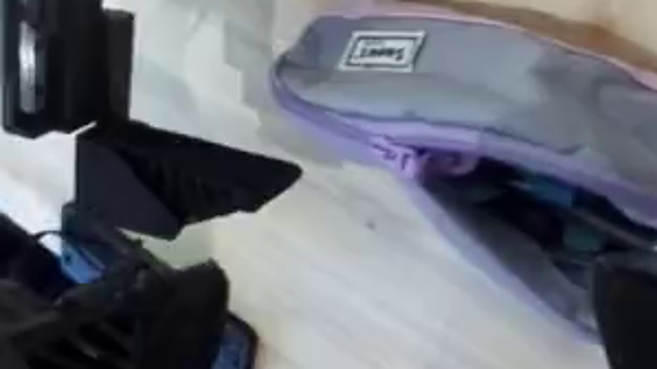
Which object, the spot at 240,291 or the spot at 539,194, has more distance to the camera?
The spot at 240,291
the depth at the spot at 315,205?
49.0 cm
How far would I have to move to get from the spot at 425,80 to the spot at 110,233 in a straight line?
36.8 cm
